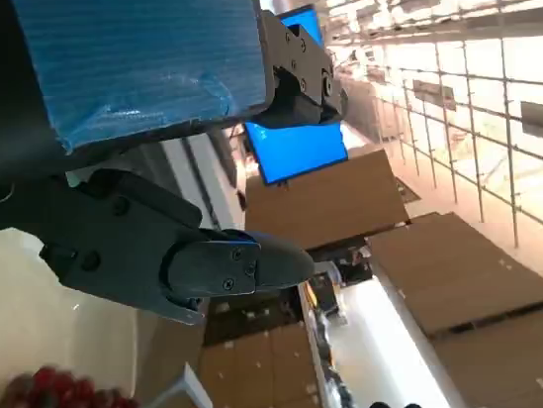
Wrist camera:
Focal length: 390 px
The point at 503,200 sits 3683 millimeters from the camera.
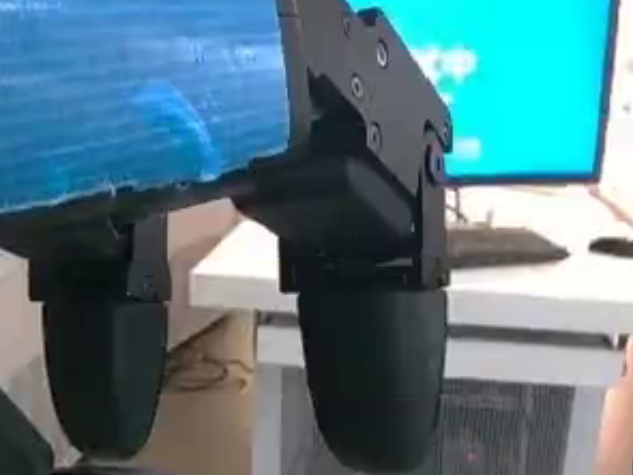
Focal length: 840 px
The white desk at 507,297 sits 1159 millimeters from the camera.
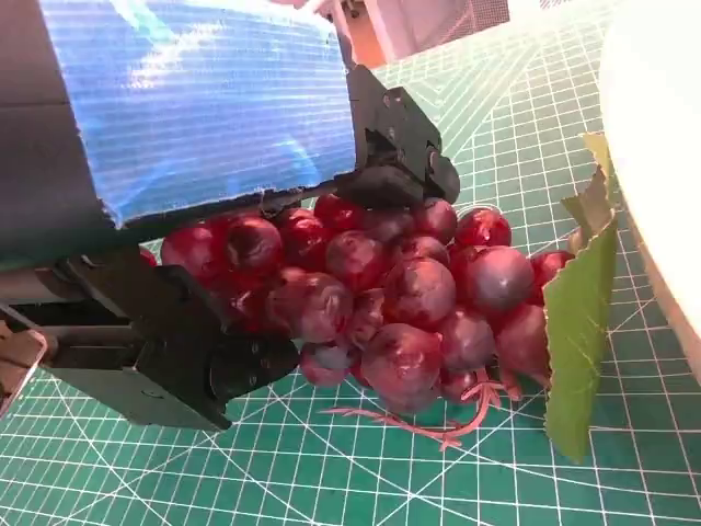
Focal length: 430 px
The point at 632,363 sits 118 millimeters from the camera.
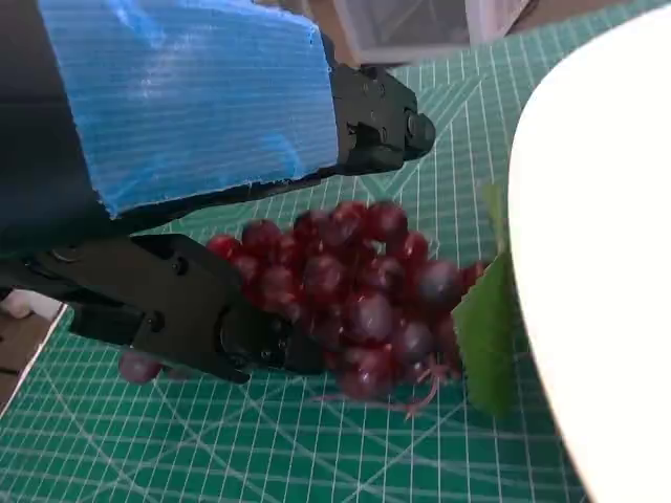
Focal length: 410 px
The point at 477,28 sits 1509 millimeters from the camera.
